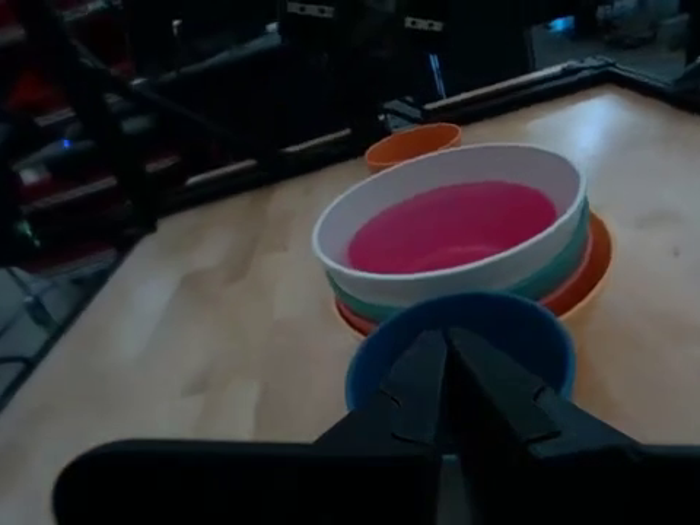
- the surface at [10, 352] observed depth: 20.3 in
- the surface at [438, 54] depth (from camera): 21.6 in
- 3D distance between the surface at [2, 404] and the surface at [658, 312]: 20.5 in
- Euclidean the surface at [438, 54]–the surface at [38, 336]: 21.3 in
